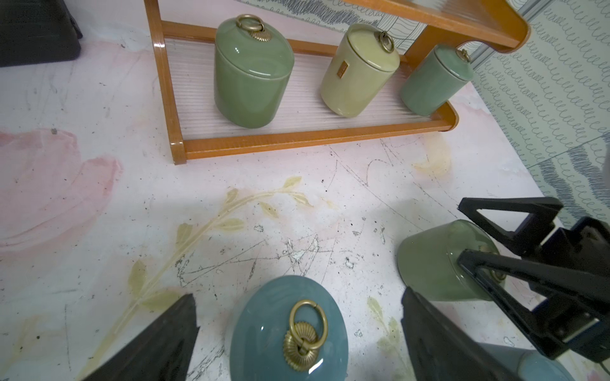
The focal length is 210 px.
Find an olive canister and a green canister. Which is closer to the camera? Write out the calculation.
Olive canister: pixel (253, 56), depth ≈ 18.8 cm
Green canister: pixel (443, 72), depth ≈ 34.0 cm
Comparison: 18.8 < 34.0
Closer: olive canister
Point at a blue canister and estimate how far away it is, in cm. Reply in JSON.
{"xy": [287, 334], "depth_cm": 11.8}
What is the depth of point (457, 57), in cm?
34.0
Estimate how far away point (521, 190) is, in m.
0.47
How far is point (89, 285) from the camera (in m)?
0.16
